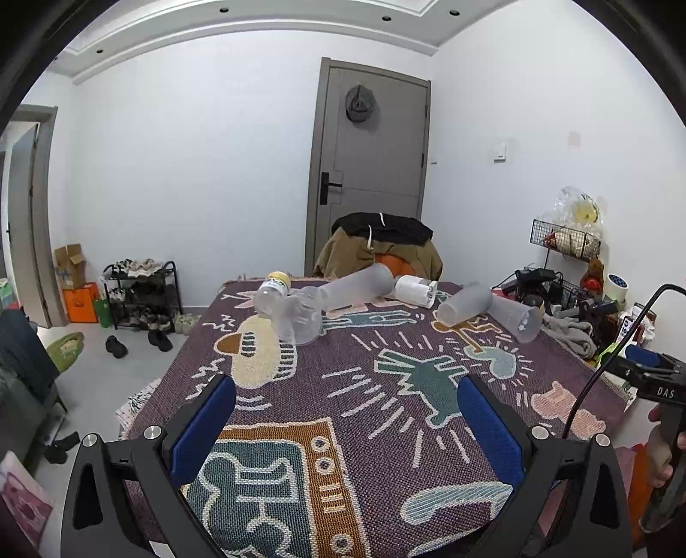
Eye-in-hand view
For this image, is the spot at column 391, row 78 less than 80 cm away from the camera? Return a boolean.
false
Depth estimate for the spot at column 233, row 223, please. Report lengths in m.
That's 1.714 m.
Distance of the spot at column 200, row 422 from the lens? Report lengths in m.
0.076 m.
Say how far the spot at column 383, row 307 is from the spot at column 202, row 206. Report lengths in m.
approx 1.629 m
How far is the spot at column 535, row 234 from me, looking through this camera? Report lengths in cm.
Estimated at 79.9 cm.
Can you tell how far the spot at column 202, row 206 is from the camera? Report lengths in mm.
The camera is 1605 mm from the spot at column 202, row 206.
